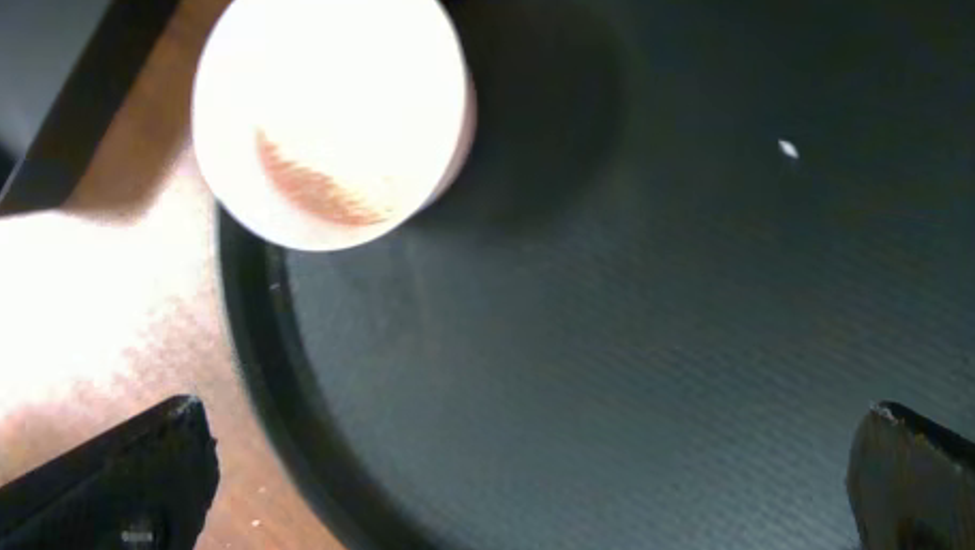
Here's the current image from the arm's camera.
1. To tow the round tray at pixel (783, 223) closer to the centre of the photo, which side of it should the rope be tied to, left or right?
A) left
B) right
A
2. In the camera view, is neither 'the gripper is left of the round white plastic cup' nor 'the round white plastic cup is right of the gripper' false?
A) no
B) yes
A
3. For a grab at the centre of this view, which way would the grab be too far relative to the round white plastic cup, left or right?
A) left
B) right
B
